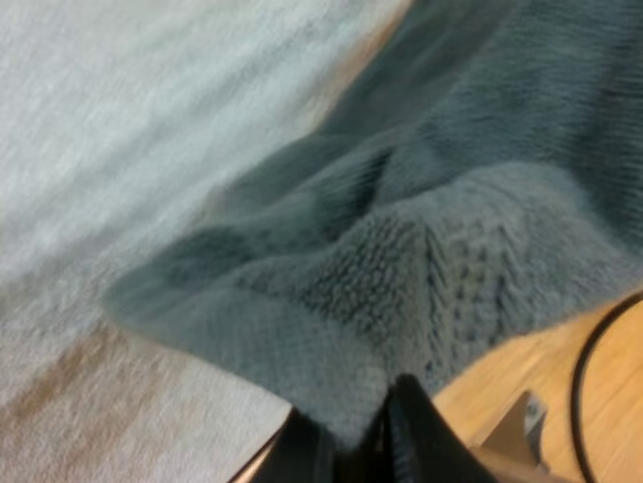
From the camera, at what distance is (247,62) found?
36.0 cm

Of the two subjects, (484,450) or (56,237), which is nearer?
(56,237)

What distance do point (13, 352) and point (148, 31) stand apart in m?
0.18

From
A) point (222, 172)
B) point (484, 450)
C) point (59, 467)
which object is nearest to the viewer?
point (59, 467)

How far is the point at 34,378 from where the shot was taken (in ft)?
1.01

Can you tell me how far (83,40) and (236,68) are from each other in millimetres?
82

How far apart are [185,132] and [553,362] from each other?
0.28 metres

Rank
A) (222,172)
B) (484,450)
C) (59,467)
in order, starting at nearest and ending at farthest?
1. (59,467)
2. (222,172)
3. (484,450)

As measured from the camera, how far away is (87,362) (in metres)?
0.32

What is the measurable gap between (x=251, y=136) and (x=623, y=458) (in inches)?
13.26

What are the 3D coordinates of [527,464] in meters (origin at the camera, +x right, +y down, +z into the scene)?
(0.127, 0.140, 0.408)

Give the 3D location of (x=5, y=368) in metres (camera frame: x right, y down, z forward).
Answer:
(-0.163, 0.057, 0.305)

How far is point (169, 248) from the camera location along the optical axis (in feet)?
1.10

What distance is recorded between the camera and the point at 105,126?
0.33m

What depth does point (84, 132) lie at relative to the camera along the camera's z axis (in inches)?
12.81

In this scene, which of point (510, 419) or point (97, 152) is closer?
point (97, 152)

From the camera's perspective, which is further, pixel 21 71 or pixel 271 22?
pixel 271 22

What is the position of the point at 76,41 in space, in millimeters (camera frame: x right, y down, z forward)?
(-137, -112, 328)

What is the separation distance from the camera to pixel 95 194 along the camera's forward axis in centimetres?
32.5

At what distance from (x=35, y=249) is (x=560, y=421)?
342mm

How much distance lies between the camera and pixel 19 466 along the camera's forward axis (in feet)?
1.00

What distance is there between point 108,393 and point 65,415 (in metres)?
0.02

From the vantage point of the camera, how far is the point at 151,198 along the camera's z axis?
335 mm
